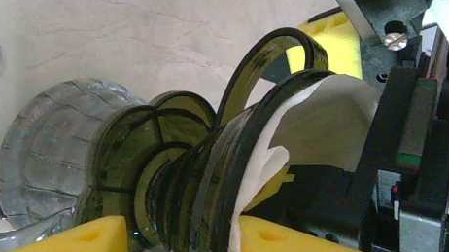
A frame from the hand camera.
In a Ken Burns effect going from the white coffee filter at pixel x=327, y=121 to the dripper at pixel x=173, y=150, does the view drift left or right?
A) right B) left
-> B)
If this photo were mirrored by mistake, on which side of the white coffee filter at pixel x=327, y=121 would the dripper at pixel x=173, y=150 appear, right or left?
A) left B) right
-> B)
